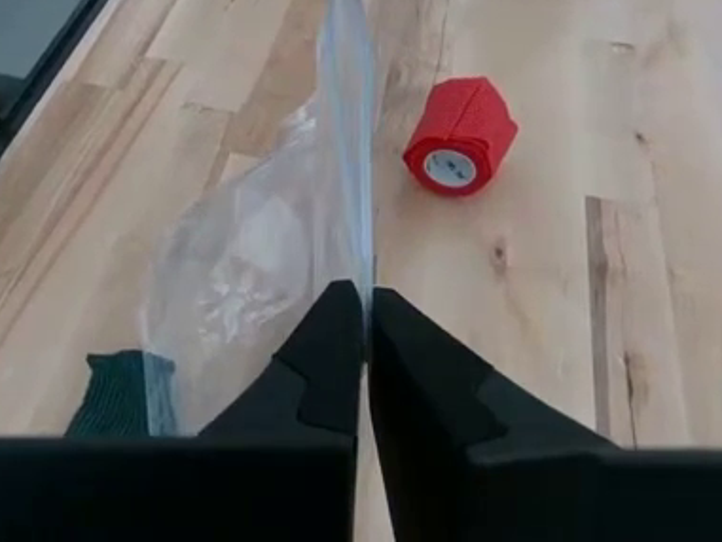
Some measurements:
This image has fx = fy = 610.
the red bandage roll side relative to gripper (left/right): Right.
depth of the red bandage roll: 333 millimetres.
